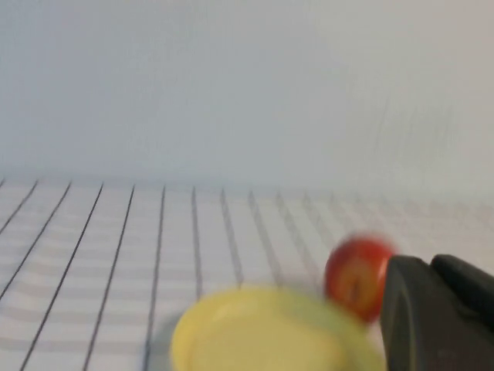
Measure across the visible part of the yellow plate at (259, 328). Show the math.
Real size ≈ 17.9 cm
Edges: (175, 329), (364, 329)
Size in pixels = 364 - 175 = 189 px
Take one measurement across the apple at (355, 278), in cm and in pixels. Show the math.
Real size ≈ 7.8 cm
Edges: (347, 310), (366, 235)
Size in pixels = sqrt((366 - 347)^2 + (310 - 235)^2) = 77 px
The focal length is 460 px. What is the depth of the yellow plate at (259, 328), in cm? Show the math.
Depth = focal length * real size / size in pixels = 460 * 17.9 / 189 = 43.6 cm
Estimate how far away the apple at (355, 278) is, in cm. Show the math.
Depth = focal length * real size / size in pixels = 460 * 7.8 / 77 = 46.6 cm
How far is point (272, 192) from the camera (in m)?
0.809
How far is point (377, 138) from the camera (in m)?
0.794
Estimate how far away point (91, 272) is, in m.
0.518
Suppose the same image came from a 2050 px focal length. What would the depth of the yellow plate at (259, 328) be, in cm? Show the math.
Depth = focal length * real size / size in pixels = 2050 * 17.9 / 189 = 194.2 cm
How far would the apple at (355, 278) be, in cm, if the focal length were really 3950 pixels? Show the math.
Depth = focal length * real size / size in pixels = 3950 * 7.8 / 77 = 400.1 cm
